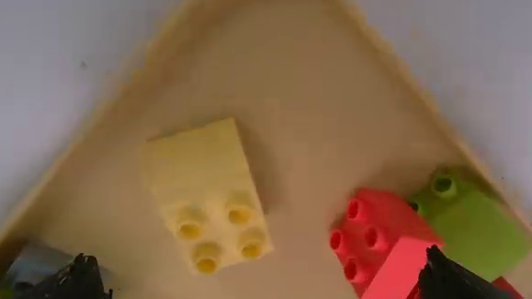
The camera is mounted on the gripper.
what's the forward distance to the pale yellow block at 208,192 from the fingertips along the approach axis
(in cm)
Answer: That'd be 3 cm.
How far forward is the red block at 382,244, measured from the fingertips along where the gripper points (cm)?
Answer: Around 3 cm to go.
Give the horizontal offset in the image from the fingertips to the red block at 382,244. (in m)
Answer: Roughly 0.04 m right for the red block at 382,244.
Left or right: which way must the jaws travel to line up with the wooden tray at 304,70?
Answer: Right, judging by the image.
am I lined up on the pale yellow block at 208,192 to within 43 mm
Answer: Yep
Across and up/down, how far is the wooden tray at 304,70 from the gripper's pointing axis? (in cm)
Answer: To center the wooden tray at 304,70 on the tool axis, the gripper moves 2 cm right and 4 cm up.
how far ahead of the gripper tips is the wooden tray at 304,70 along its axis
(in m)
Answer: 0.05 m in the pointing direction.
